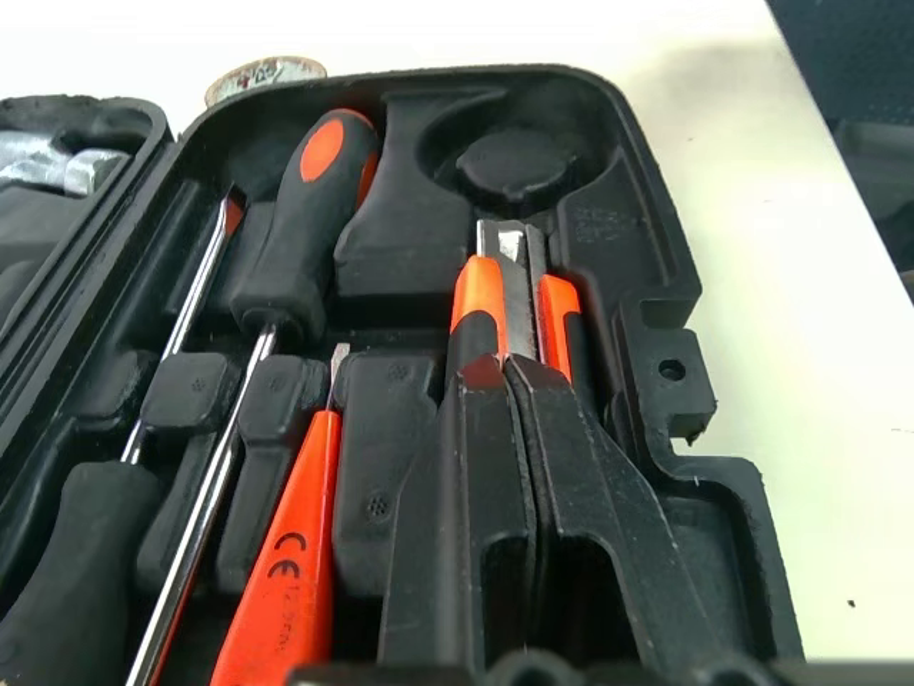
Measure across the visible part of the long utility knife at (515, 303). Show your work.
Actual size ≈ 2.9 cm
Endpoints: (456, 295), (581, 312)
Size in the image = √((581 - 456)² + (312 - 295)²) = 126 px
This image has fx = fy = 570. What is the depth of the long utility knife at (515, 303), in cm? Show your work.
Depth = focal length · actual size / size in the image = 570 · 2.9 / 126 = 13.1 cm
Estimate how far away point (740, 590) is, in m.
0.089
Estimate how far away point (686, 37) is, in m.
0.232
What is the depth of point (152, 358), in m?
0.131
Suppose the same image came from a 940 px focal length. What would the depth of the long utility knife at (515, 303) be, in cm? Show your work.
Depth = focal length · actual size / size in the image = 940 · 2.9 / 126 = 21.6 cm
